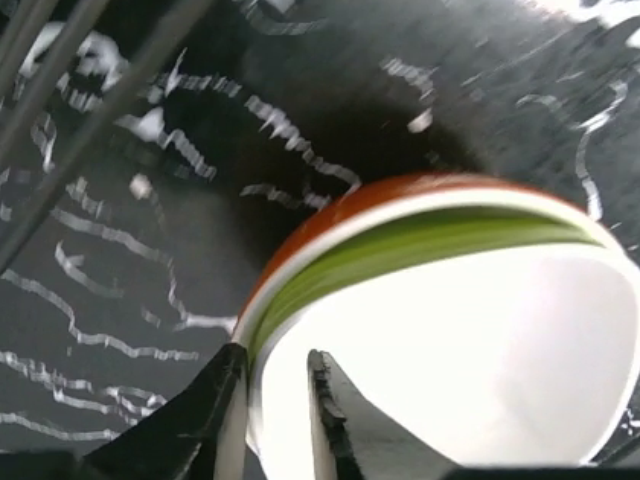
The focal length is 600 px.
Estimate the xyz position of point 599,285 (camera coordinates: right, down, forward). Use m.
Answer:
(0.072, 0.012, 0.157)

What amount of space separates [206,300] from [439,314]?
0.08m

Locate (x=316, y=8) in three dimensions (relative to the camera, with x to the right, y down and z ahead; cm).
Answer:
(-0.1, -6.4, 16.7)

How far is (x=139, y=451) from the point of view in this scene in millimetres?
75

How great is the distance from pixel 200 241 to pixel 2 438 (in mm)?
129

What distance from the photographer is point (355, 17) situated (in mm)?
170

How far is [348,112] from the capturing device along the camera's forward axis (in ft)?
0.60

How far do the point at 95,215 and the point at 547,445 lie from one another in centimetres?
16.0

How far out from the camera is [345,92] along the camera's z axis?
0.593 ft

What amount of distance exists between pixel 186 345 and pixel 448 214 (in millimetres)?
123

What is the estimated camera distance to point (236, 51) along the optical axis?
170mm

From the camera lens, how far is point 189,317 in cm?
21.6

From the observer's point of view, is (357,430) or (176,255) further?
(176,255)

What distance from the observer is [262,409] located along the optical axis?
154 millimetres

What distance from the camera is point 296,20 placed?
168mm

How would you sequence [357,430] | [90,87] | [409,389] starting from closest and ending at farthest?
[357,430], [90,87], [409,389]

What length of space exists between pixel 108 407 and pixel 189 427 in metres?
0.17

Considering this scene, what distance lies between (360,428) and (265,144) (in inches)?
4.57

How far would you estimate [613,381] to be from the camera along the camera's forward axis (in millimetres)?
170

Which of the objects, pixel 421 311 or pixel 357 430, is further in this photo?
pixel 421 311

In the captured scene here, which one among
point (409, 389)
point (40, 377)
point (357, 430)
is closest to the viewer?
point (357, 430)

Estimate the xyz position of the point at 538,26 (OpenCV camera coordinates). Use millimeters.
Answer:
(63, -61, 178)

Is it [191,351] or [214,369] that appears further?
[191,351]
